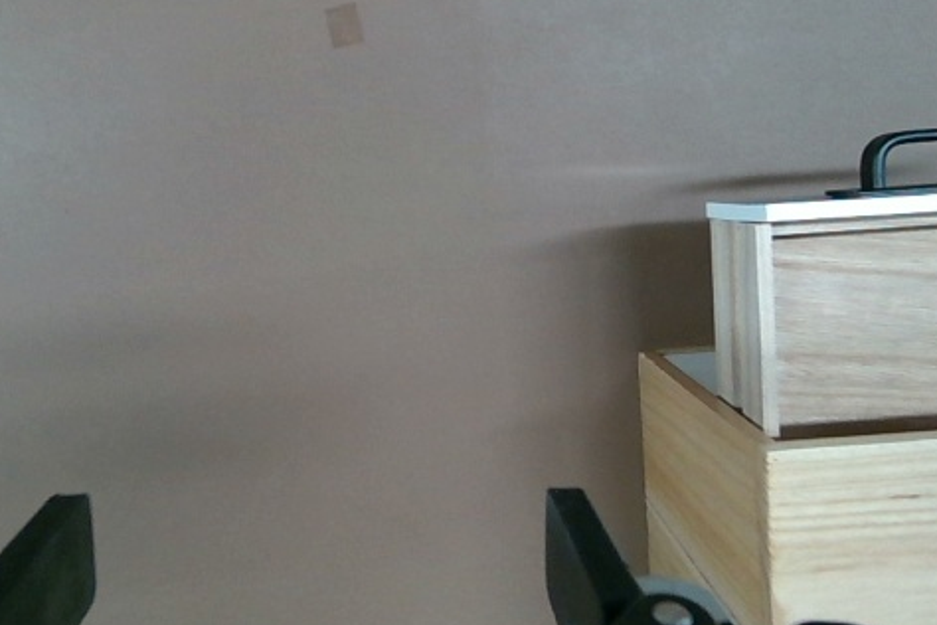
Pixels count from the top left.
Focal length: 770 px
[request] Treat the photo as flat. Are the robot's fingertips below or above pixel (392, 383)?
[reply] below
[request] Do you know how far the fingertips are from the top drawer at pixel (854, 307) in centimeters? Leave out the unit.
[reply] 36.8
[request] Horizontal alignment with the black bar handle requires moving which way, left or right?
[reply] right
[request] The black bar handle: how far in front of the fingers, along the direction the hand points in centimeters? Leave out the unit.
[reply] 26.9
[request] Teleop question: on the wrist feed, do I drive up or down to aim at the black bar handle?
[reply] up
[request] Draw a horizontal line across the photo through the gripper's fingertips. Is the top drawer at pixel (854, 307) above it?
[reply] yes
